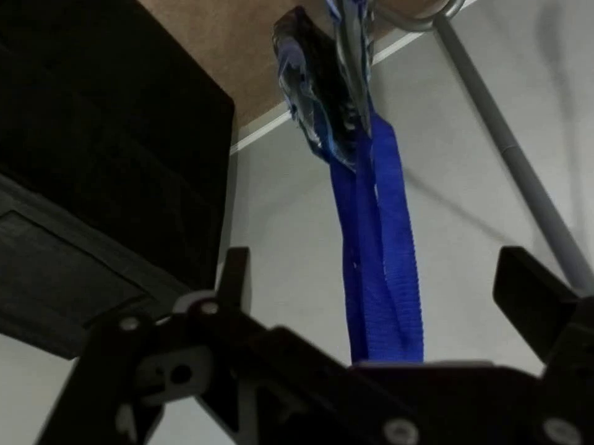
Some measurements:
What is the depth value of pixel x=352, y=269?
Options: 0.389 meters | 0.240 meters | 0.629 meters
0.389 meters

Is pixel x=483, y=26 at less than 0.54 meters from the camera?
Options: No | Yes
No

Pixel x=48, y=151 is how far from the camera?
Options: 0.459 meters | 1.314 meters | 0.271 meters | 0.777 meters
0.777 meters

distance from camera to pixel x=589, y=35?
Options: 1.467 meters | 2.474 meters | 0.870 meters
0.870 meters

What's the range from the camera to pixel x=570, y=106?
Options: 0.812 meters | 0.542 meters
0.812 meters

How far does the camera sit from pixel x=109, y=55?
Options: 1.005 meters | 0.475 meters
1.005 meters

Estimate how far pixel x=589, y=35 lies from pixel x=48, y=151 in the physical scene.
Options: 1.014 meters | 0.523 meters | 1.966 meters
1.014 meters

